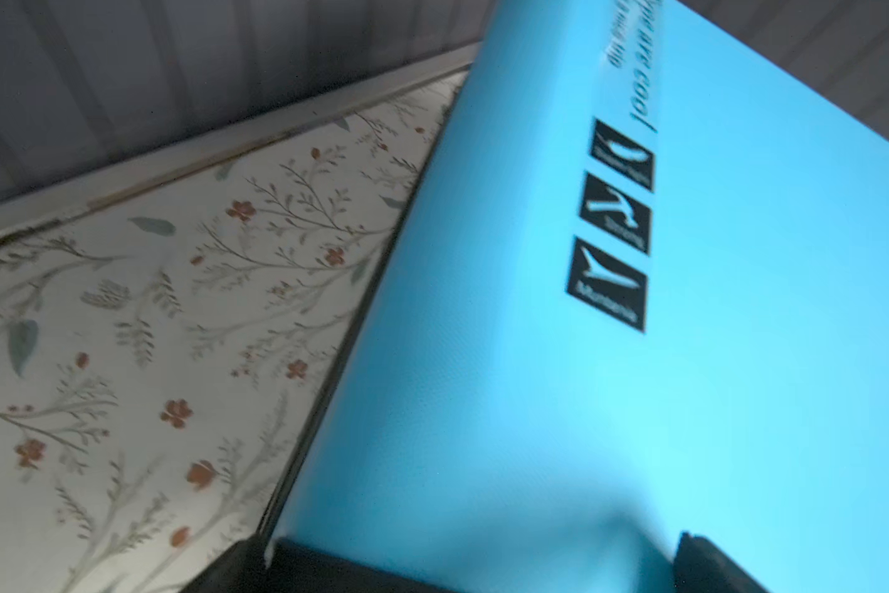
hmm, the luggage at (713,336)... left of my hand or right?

The luggage at (713,336)? right.

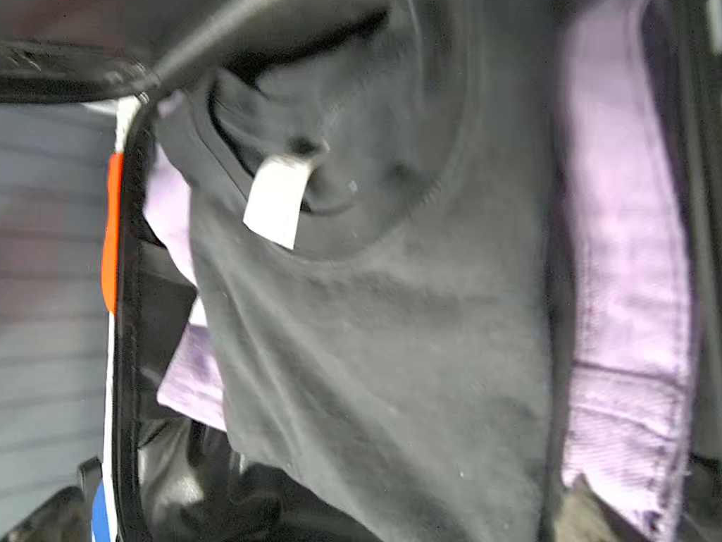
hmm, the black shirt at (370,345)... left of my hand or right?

The black shirt at (370,345)? right.

